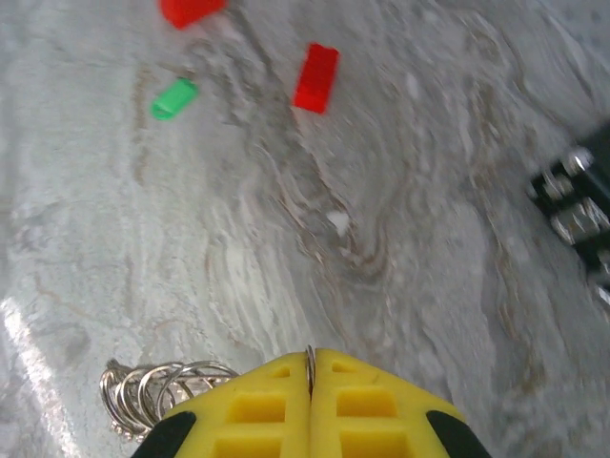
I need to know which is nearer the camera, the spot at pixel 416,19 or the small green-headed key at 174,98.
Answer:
the small green-headed key at 174,98
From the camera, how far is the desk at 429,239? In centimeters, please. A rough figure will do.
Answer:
32 cm
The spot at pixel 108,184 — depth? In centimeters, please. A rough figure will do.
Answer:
29 cm
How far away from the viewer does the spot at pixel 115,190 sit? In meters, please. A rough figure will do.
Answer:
0.29 m
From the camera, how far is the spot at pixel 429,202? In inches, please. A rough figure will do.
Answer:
13 in
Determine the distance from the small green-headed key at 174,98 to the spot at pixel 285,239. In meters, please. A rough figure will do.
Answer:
0.16 m
